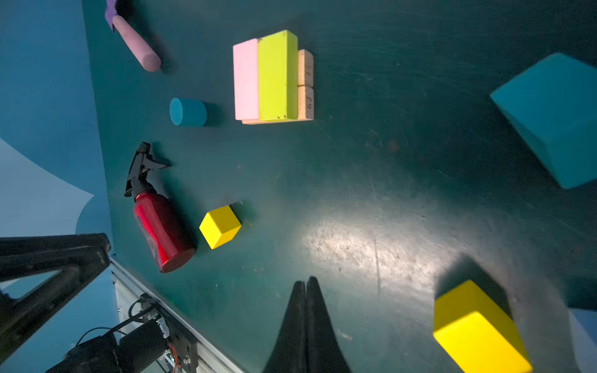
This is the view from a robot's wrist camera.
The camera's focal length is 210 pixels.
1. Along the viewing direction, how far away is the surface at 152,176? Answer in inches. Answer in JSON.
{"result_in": 14.5}
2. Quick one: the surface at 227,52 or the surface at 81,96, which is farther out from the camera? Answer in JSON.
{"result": "surface at 81,96"}
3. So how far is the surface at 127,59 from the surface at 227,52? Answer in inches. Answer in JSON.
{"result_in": 10.9}
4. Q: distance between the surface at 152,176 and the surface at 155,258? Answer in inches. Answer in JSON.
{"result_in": 5.6}
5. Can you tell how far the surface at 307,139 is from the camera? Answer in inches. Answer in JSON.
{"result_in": 7.4}
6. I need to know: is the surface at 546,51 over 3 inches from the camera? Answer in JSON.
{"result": true}
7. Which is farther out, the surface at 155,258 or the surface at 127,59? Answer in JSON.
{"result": "surface at 127,59"}
